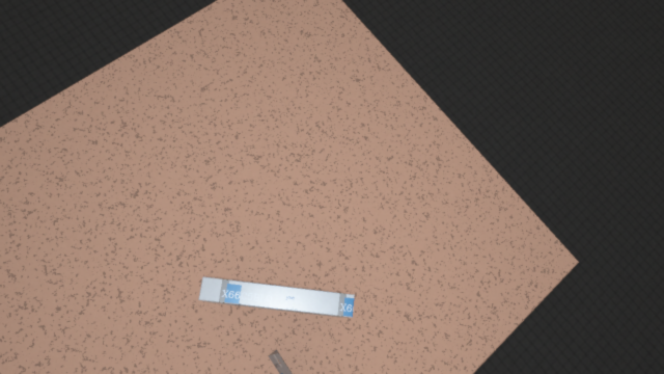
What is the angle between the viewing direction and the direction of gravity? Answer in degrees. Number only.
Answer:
18
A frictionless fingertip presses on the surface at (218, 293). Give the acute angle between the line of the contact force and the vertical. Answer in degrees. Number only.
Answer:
0
